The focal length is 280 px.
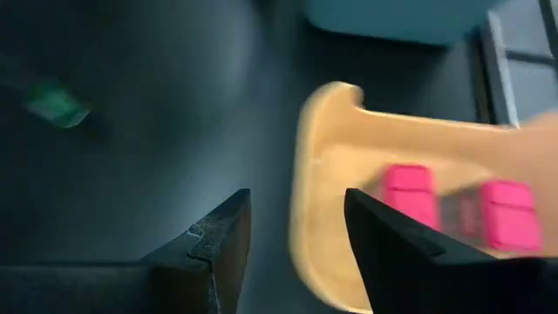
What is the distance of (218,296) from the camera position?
64 mm

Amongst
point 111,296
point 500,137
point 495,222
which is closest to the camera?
point 111,296

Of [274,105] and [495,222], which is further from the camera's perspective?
[274,105]

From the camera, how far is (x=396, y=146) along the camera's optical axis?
1.117 ft

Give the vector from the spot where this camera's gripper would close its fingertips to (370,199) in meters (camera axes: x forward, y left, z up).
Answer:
(-0.016, -0.021, 0.004)

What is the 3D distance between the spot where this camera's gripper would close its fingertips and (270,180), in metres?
0.229

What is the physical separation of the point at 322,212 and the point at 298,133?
10.3 cm

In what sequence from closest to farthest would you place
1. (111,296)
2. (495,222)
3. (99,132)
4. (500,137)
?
(111,296)
(495,222)
(500,137)
(99,132)

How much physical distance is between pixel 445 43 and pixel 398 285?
1.445 ft

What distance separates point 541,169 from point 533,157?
1.4 centimetres

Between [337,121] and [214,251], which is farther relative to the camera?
[337,121]

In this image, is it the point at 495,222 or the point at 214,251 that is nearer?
the point at 214,251

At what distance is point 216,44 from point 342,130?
0.720 ft

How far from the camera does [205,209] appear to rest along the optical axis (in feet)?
1.061

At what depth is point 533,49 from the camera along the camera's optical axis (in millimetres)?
419

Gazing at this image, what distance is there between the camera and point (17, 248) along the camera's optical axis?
11.90 inches

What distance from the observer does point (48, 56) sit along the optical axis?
0.384 metres

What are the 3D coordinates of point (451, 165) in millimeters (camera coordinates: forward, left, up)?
(350, -218, -13)

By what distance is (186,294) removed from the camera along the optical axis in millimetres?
46

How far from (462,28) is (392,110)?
0.465ft

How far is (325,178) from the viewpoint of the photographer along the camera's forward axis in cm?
33.7

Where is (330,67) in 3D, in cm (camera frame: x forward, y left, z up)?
(39.4, -7.5, 12.2)

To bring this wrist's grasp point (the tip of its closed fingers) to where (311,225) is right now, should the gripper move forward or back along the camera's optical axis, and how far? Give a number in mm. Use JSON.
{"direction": "forward", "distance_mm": 208}

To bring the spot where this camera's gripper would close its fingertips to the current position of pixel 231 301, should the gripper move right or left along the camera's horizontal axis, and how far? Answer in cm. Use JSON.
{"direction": "left", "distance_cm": 2.3}

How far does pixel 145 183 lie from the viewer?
33.1 centimetres

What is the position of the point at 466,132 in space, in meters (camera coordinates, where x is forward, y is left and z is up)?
(0.295, -0.199, 0.024)

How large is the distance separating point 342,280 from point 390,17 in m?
0.324
